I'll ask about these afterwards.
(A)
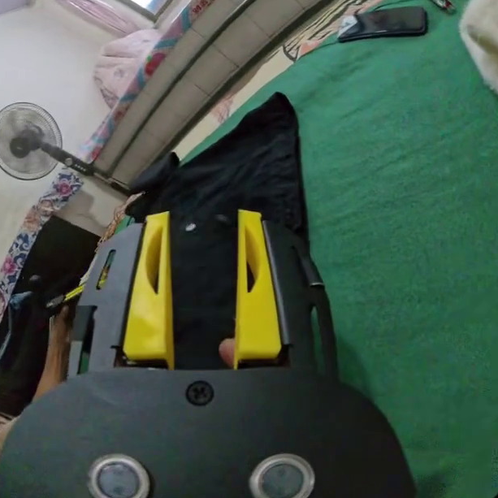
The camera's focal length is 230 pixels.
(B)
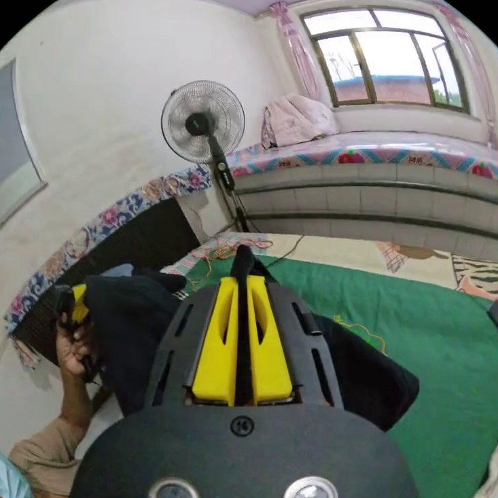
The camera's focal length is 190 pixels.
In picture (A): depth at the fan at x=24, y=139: 75.4 centimetres.
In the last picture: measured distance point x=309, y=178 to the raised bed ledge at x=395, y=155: 58.0 centimetres.
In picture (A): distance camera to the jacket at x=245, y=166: 43.0 centimetres.
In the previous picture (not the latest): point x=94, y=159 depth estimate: 139.8 centimetres.
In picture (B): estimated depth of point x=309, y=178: 124.6 centimetres.
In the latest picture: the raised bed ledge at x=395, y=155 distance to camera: 82.3 centimetres.
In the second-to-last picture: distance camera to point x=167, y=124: 122.7 centimetres.
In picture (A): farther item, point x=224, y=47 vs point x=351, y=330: Point x=224, y=47.
